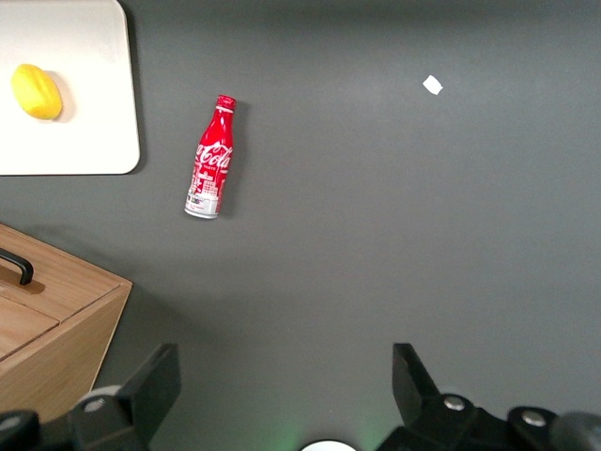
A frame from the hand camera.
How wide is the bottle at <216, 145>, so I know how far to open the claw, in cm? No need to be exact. 5 cm, roughly.
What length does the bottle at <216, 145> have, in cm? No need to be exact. My estimate is 19 cm.
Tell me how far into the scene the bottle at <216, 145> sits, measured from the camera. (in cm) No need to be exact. Approximately 54 cm.
